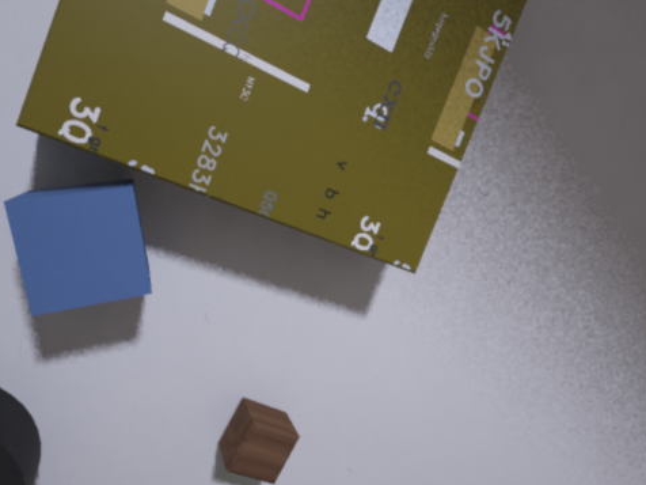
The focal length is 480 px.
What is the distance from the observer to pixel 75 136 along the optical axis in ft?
0.396

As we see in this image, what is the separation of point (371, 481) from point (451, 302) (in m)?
0.089

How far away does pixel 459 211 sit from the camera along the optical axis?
20.5 cm

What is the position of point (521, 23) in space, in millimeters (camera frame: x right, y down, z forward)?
(82, -90, 198)

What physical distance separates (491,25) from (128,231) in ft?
0.430

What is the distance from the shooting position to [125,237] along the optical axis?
0.130m

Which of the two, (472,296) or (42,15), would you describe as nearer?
(42,15)

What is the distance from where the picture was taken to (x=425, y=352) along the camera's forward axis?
0.213 meters

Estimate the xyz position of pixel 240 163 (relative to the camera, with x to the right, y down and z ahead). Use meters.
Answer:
(-0.024, -0.023, 0.137)

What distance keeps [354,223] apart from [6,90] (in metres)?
0.111

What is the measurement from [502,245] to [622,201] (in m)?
0.073

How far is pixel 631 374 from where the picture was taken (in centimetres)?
26.7

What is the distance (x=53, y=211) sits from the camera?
123 mm

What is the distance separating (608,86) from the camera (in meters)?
0.221

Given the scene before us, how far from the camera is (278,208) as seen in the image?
0.144 m

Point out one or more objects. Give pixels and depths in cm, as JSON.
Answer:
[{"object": "block", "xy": [79, 245], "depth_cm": 12.6}, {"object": "box", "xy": [281, 103], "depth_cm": 13.8}, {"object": "cube", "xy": [258, 440], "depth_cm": 16.9}]

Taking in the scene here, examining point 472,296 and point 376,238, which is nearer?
point 376,238
